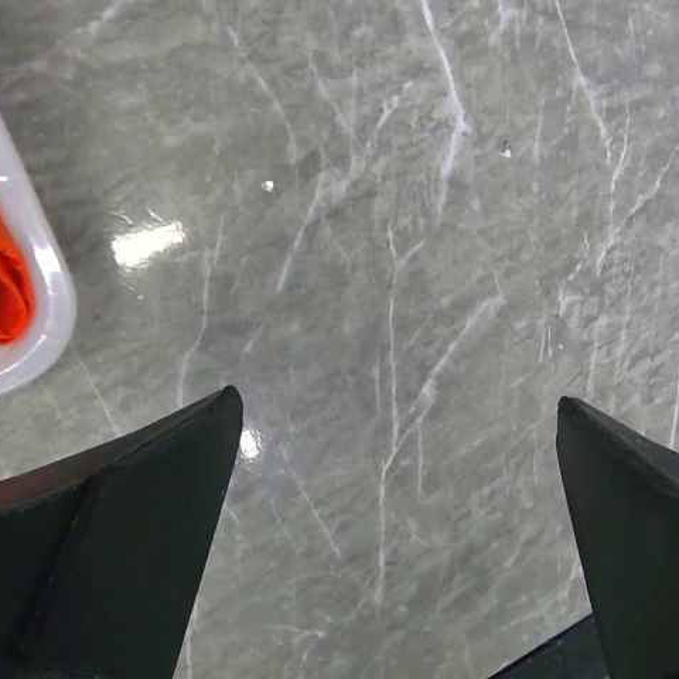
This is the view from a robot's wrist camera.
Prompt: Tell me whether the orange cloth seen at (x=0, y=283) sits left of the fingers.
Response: Yes

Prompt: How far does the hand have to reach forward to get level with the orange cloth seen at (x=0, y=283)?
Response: 0.076 m from the fingertips.

